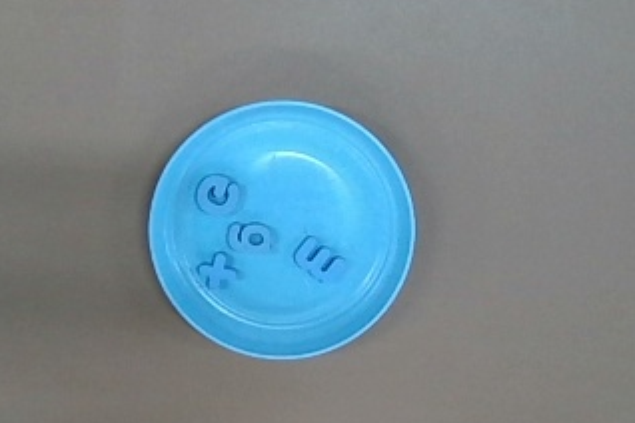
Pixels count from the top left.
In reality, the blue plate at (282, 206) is 19.7 centimeters wide.
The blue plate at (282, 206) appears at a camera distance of 59.3 centimeters.
